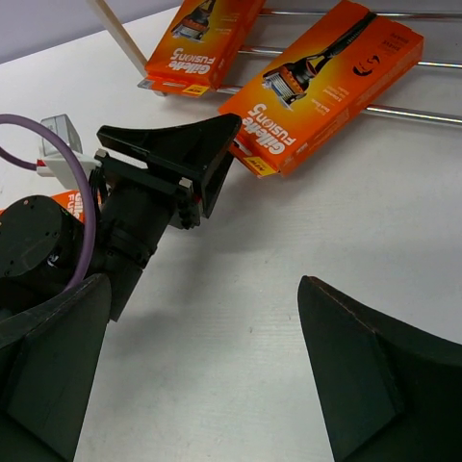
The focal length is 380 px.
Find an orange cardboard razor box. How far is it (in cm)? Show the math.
Location: (354, 53)
Edge pixels: (236, 155), (391, 21)
Size in pixels = √((391 − 236)² + (155 − 21)²) = 205 px
Physical size ≈ 19.3 cm
Distance from the camera = focal length × physical size / size in pixels = 380 × 19.3 / 205 = 35.8 cm
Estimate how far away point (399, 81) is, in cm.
38.8
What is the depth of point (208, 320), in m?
0.378
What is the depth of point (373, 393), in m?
0.079
